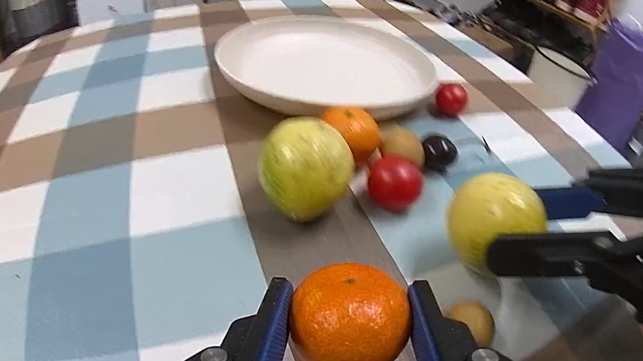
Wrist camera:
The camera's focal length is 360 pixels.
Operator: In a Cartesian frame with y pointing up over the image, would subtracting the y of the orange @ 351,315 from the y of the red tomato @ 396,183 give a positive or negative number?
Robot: Positive
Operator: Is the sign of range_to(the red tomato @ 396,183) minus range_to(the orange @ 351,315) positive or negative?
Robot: Positive
